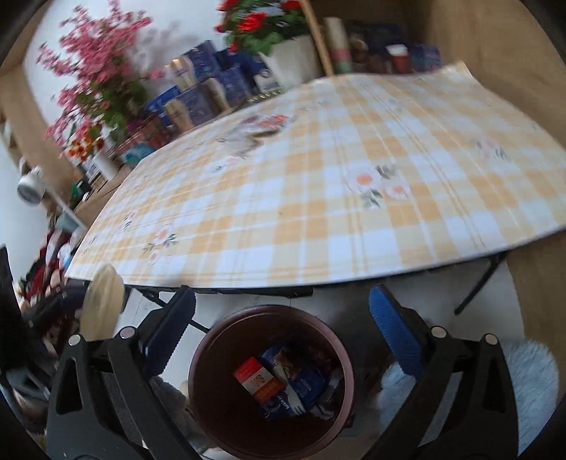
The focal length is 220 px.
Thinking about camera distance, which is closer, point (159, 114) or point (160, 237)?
point (160, 237)

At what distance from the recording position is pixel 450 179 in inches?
6.73

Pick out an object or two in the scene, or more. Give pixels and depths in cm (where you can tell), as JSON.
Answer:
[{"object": "red-and-white carton", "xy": [256, 380], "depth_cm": 32.4}, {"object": "table", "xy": [318, 197], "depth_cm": 21.6}, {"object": "lid", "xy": [100, 304]}]

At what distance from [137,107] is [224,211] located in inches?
45.87

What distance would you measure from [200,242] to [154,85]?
45.12 inches

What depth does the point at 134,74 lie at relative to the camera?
755 mm

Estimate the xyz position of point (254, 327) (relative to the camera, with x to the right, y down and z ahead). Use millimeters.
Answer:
(-51, 176, 352)

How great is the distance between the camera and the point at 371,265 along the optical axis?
0.491 ft

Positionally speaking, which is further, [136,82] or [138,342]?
[136,82]

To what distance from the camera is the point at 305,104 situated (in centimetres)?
43.5

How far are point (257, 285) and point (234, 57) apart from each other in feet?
2.926

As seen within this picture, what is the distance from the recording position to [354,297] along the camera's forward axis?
0.614 meters

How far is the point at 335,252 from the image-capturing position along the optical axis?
0.552 feet

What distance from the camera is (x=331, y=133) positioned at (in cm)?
29.9

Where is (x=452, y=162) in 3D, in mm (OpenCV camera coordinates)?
(190, -72, 183)

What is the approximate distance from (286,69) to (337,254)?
593 mm

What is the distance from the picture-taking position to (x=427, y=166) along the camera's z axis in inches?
7.59

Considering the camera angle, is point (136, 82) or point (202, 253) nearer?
point (202, 253)
